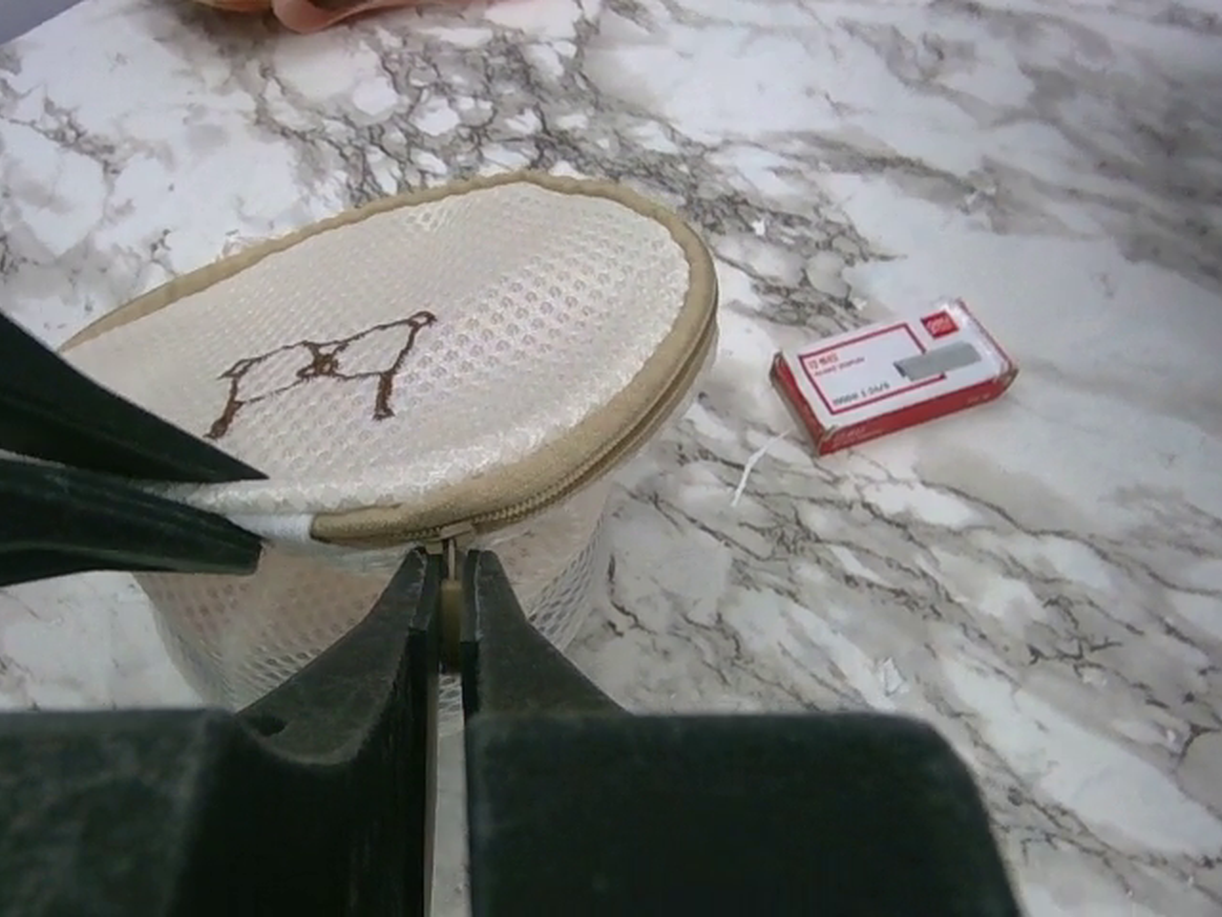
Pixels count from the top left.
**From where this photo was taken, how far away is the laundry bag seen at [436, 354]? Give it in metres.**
Approximately 0.178 m

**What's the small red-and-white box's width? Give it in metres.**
Approximately 0.038 m

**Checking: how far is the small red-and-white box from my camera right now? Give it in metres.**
Approximately 0.284 m

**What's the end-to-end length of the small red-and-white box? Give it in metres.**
Approximately 0.073 m

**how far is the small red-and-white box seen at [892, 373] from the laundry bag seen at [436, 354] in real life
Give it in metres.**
Approximately 0.184 m

